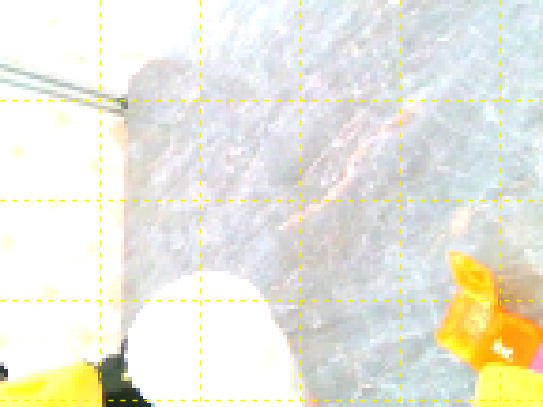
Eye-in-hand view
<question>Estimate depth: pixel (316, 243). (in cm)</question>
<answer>42.9</answer>
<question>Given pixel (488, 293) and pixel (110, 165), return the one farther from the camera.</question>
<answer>pixel (110, 165)</answer>
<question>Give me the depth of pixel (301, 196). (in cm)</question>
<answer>45.1</answer>
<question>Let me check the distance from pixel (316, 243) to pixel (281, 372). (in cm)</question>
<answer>29.6</answer>
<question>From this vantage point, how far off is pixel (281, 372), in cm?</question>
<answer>13.6</answer>
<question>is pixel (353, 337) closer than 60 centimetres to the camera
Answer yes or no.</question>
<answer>yes</answer>
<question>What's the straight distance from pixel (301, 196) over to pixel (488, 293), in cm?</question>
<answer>21.3</answer>
